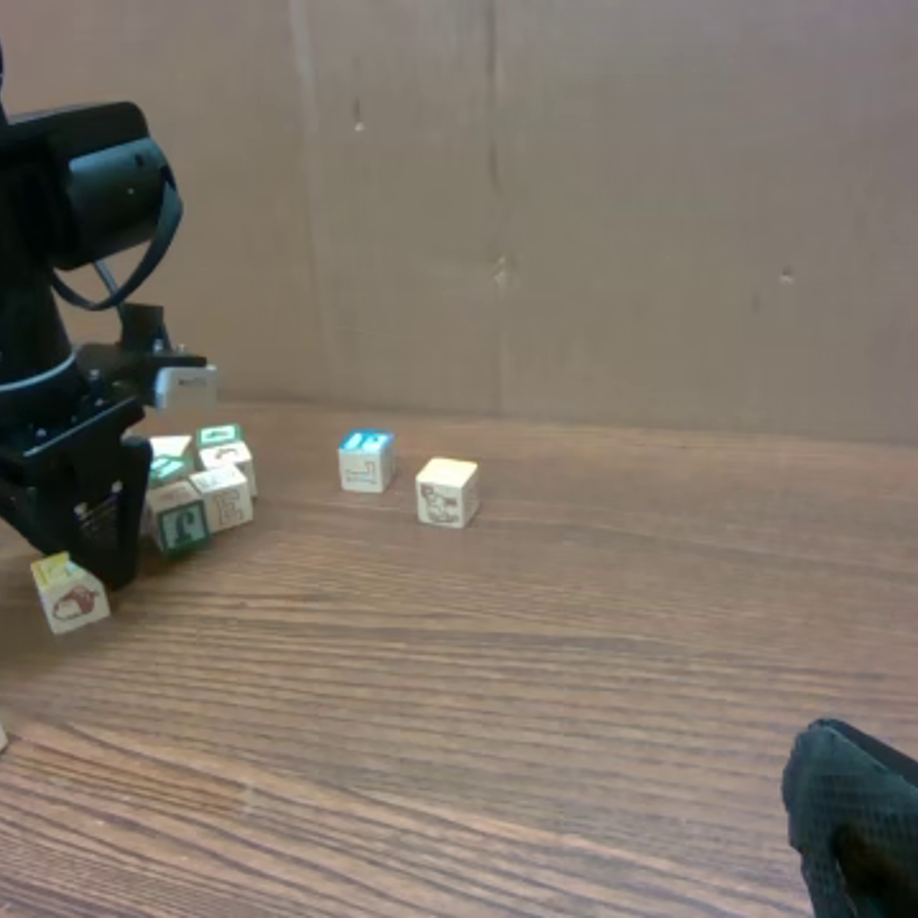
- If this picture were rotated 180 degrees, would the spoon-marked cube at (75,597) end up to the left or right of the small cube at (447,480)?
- right
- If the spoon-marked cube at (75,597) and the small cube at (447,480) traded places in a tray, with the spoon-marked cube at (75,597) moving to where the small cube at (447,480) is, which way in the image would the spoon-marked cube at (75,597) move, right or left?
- right
